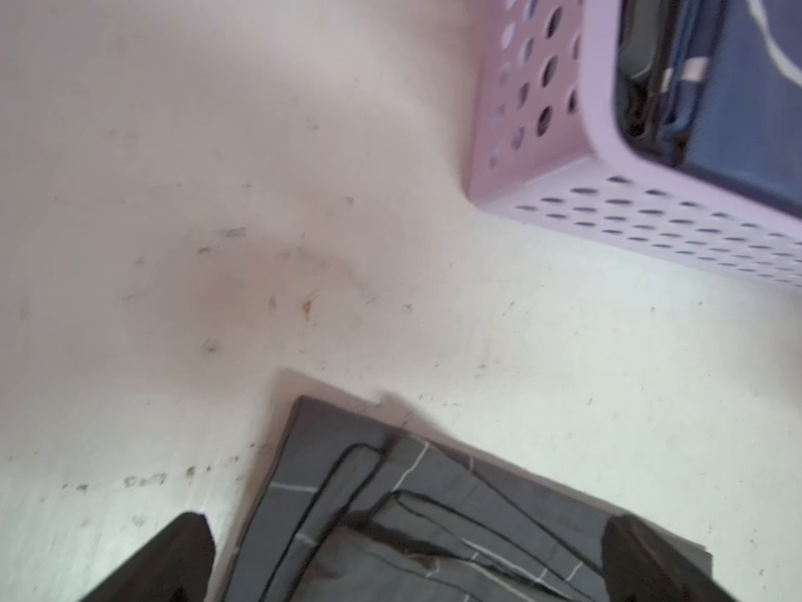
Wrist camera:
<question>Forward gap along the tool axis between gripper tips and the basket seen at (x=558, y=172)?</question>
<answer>5.8 cm</answer>
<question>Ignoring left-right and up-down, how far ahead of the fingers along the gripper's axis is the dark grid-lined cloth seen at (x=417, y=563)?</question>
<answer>3.5 cm</answer>
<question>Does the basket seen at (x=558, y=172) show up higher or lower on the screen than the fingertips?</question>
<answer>Higher</answer>
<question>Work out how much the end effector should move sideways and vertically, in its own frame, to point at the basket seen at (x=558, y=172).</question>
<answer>Right 4.4 cm and up 6.6 cm</answer>
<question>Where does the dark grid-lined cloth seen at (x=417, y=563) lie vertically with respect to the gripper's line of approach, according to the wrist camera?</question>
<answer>Down 6.2 cm</answer>
